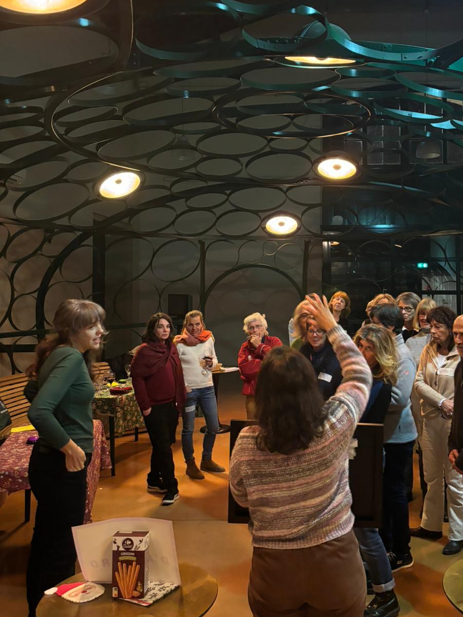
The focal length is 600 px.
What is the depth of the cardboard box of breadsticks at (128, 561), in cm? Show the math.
Opposite edges: (130, 531), (130, 601)
Physical size ≈ 24.2 cm
Size in the image = 601 - 531 = 70 px
Distance = focal length · physical size / size in the image = 600 · 24.2 / 70 = 207.4 cm
